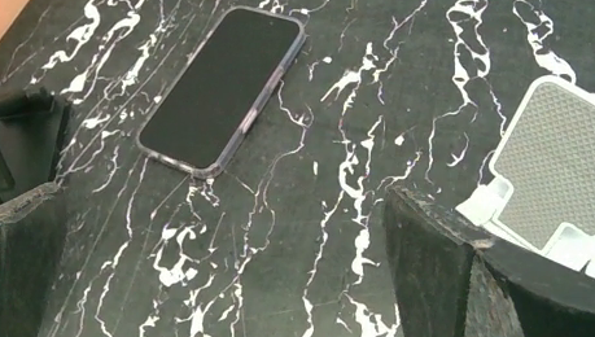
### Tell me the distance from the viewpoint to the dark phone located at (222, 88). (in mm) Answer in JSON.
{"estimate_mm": 420}

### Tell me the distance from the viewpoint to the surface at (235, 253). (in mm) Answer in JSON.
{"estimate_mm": 363}

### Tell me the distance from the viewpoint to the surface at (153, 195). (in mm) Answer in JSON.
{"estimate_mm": 394}

